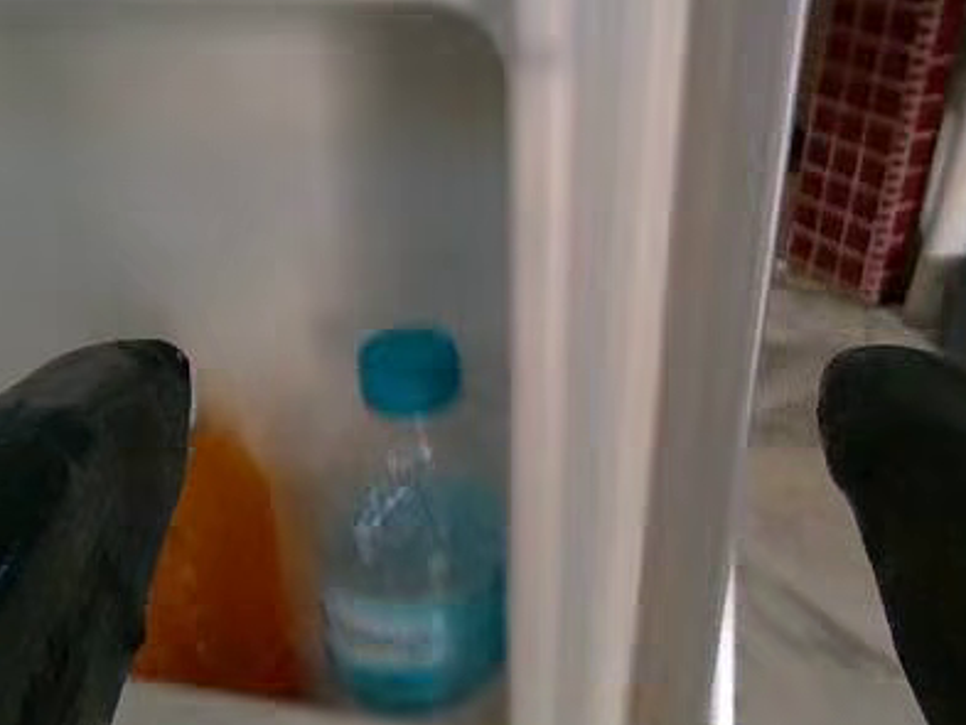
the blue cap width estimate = 2.6cm
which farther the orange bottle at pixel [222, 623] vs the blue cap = the orange bottle
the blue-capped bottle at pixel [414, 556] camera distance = 27.3cm
